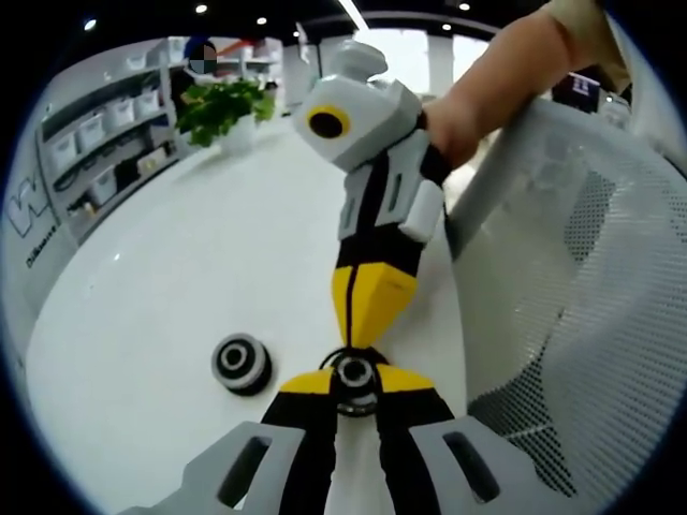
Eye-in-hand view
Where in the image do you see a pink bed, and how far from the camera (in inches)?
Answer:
Can't see any pink bed
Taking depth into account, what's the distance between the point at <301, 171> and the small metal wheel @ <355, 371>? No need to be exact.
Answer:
16in
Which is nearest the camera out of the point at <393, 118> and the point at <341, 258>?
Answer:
The point at <393, 118>
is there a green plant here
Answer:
Yes
